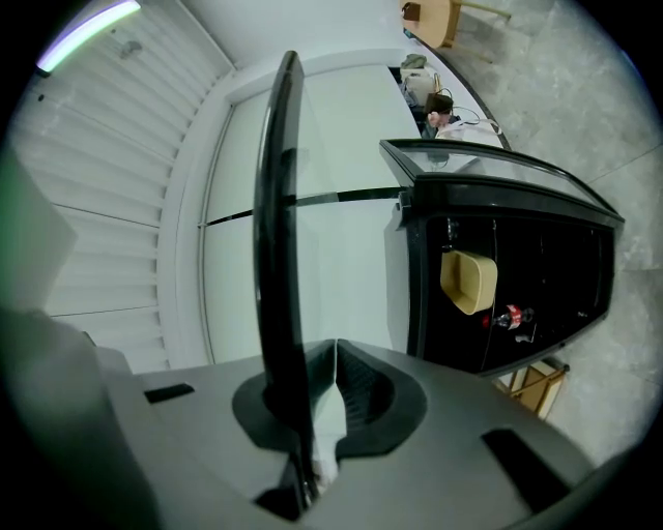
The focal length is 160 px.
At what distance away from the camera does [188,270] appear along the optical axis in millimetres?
1131

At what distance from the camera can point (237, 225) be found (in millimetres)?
1175

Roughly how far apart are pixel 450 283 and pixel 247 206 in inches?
54.90

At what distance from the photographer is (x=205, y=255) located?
125.0cm

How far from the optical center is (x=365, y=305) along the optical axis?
36.71 inches

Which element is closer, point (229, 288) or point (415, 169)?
point (415, 169)

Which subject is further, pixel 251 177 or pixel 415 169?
pixel 251 177

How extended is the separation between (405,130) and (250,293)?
1.731 metres

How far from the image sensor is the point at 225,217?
3.958 ft

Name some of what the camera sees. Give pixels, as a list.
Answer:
- fridge (517, 280)

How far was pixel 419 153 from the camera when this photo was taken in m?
0.387

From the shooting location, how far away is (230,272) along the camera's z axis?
1167 millimetres

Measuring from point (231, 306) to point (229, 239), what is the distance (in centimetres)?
57.0

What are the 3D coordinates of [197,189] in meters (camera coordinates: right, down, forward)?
(-1.360, -0.748, 1.180)

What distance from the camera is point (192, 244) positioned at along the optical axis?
117.4cm

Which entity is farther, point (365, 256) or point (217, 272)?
point (217, 272)

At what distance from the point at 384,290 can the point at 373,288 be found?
70mm

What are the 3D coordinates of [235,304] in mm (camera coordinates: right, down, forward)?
(-803, 328, 1140)
